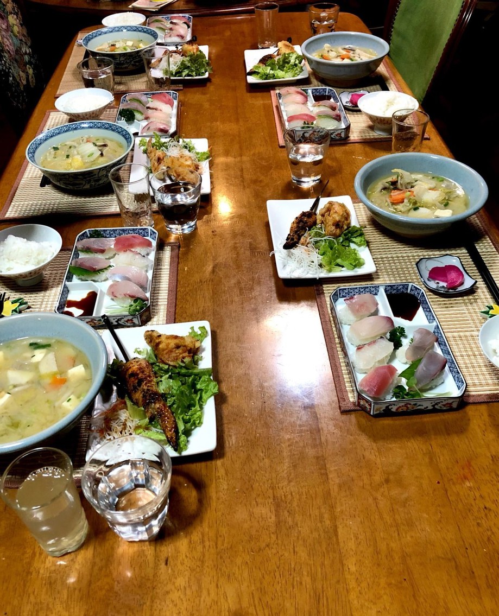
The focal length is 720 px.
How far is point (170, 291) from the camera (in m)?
1.044
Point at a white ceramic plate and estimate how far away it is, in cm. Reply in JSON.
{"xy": [137, 341], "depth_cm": 94.6}
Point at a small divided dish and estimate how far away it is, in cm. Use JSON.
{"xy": [419, 319], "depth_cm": 97.3}
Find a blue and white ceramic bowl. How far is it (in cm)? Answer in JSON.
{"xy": [424, 167], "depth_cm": 117.5}
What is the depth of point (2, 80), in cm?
161.3
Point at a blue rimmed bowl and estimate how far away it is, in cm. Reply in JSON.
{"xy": [71, 133], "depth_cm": 130.0}
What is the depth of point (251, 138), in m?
1.373
